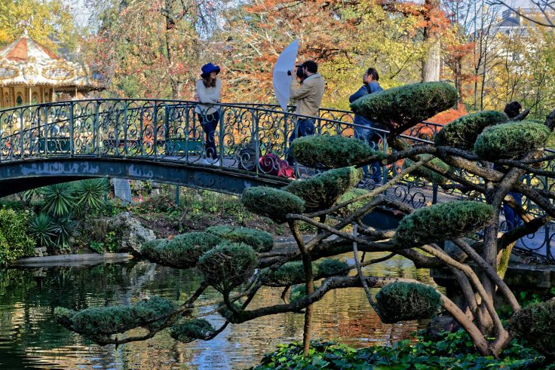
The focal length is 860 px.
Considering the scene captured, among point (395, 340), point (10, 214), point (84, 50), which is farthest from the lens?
point (84, 50)

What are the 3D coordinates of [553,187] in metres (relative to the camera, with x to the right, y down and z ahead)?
(3.40, 0.03, 10.77)

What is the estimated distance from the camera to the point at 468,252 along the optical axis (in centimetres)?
631

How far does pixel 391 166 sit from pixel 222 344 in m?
2.94

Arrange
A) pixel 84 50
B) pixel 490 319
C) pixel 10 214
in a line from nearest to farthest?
1. pixel 490 319
2. pixel 10 214
3. pixel 84 50

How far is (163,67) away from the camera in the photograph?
22978 millimetres

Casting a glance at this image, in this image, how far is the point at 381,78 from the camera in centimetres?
1947

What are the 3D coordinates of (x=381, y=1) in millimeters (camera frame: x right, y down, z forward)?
(2253, -4001, 18753)

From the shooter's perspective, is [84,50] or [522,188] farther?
[84,50]

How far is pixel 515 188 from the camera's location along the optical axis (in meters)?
6.36

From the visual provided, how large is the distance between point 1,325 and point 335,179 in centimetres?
756

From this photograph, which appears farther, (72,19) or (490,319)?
(72,19)

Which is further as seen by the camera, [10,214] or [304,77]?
[10,214]

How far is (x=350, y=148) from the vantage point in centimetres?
607

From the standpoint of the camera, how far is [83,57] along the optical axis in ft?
87.1

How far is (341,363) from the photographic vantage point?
268 inches

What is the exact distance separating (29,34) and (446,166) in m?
32.2

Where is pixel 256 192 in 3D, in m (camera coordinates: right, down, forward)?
(-0.15, 0.05, 5.92)

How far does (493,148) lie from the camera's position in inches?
211

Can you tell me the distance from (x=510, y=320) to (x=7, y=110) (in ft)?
35.2

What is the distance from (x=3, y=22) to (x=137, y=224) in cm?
2119

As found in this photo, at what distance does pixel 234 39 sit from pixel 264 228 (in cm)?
504

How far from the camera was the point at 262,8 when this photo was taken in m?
19.2
